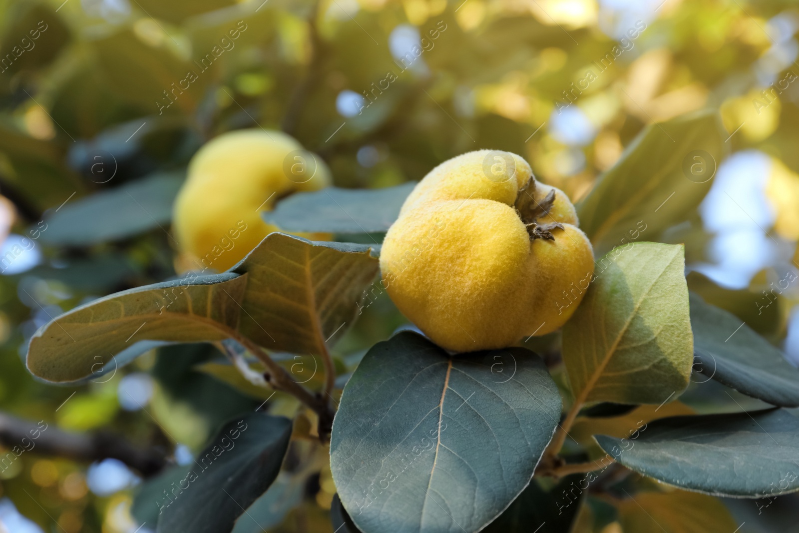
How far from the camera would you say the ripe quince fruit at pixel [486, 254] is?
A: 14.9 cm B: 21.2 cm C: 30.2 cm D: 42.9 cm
C: 30.2 cm
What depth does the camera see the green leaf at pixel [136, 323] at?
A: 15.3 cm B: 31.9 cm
B: 31.9 cm
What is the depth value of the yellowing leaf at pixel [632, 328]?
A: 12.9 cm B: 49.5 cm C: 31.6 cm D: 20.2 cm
C: 31.6 cm
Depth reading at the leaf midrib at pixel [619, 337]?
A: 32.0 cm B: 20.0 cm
A: 32.0 cm
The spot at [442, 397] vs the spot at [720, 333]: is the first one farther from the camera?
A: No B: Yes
A: No
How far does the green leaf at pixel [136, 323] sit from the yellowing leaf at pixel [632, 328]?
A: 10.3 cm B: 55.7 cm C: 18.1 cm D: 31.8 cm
C: 18.1 cm
